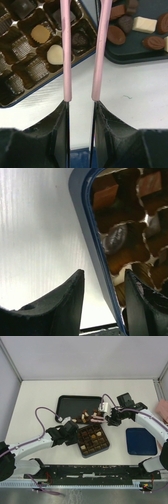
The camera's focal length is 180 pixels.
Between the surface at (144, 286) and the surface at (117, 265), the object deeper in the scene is the surface at (117, 265).
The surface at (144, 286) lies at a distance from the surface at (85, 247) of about 10.2 cm.
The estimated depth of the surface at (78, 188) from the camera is 12.1 cm.
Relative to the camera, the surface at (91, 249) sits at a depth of 16.8 cm.
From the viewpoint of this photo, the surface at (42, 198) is 16.2 cm away.
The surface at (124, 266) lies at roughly 16.9 cm from the camera.
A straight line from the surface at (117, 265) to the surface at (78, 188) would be 8.3 cm long.
